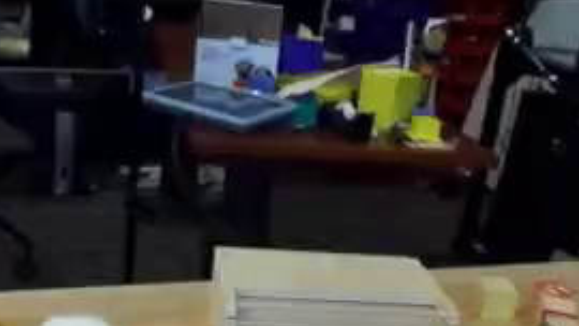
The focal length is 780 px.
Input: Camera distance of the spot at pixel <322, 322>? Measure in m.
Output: 0.62 meters
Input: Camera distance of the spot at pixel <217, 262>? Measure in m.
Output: 0.65 meters
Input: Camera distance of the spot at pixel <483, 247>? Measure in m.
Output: 3.01 meters
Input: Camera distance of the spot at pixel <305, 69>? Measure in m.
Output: 2.14 meters
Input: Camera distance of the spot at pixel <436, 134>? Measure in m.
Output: 1.77 meters
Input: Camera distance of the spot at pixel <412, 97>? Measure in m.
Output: 1.83 meters
